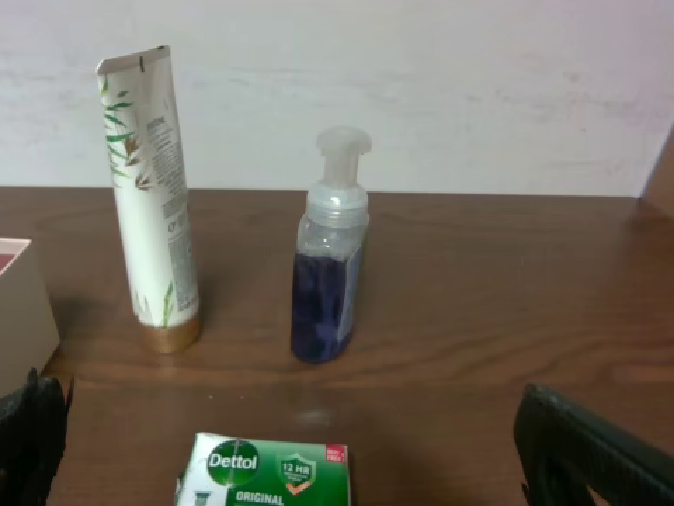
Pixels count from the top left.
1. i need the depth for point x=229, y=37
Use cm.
50.6 cm
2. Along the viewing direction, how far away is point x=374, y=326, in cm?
38.7 cm
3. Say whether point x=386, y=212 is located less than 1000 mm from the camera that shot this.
yes
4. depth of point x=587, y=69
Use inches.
23.0 in
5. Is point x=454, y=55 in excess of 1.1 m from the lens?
no
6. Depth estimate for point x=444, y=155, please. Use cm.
61.8 cm
